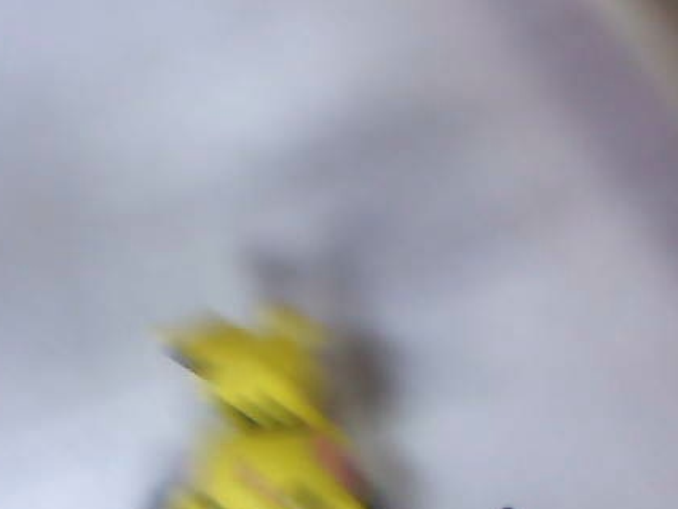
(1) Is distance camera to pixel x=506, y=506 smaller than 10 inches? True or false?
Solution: true
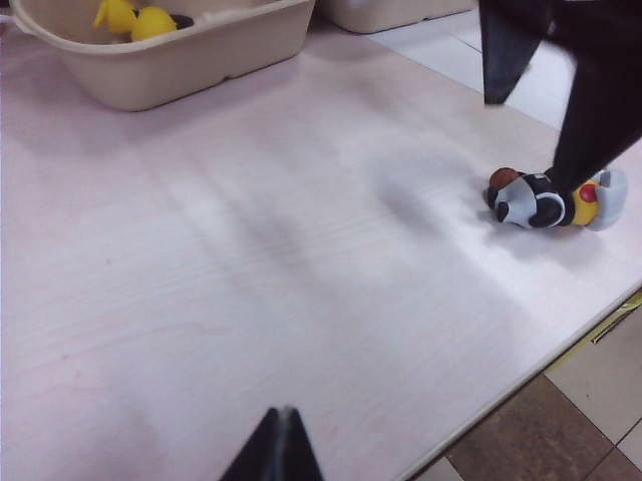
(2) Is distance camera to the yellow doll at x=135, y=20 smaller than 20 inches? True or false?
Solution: true
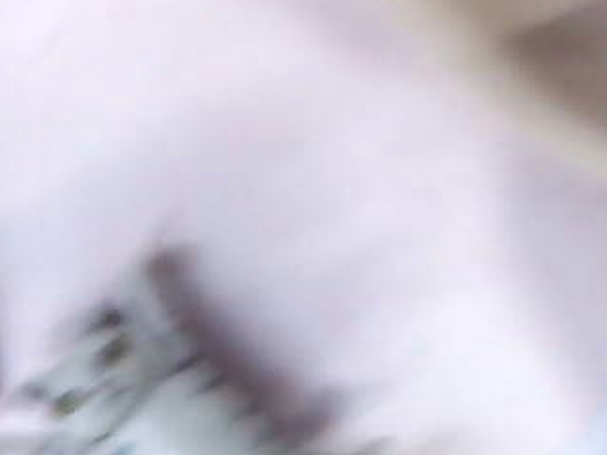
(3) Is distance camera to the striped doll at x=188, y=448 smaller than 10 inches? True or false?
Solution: true
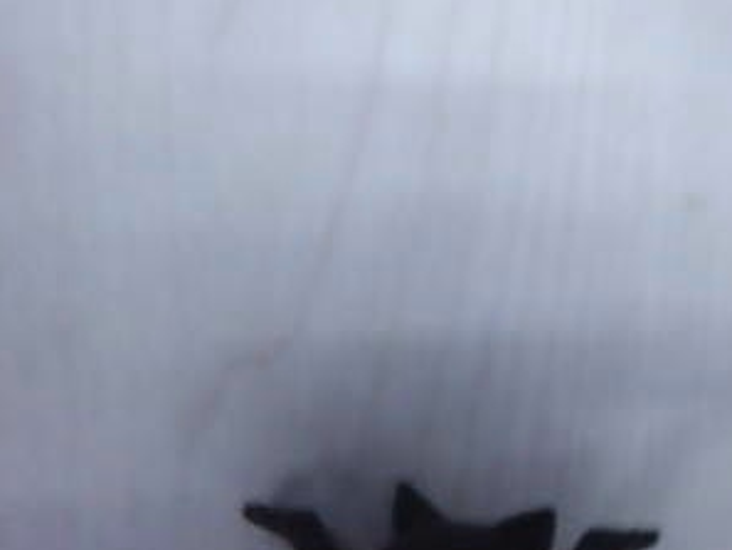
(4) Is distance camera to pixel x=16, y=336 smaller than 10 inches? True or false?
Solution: true
